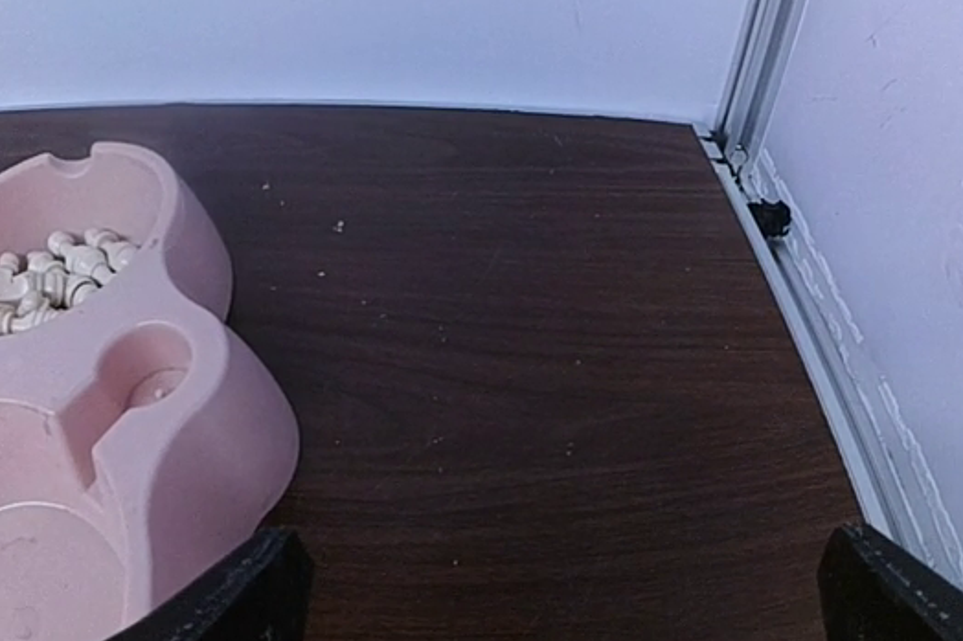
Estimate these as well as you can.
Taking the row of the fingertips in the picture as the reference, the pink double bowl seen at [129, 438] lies above it.
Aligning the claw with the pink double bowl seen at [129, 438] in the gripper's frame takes 0.125 metres to the left and 0.023 metres down.
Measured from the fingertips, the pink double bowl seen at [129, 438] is 0.135 metres away.
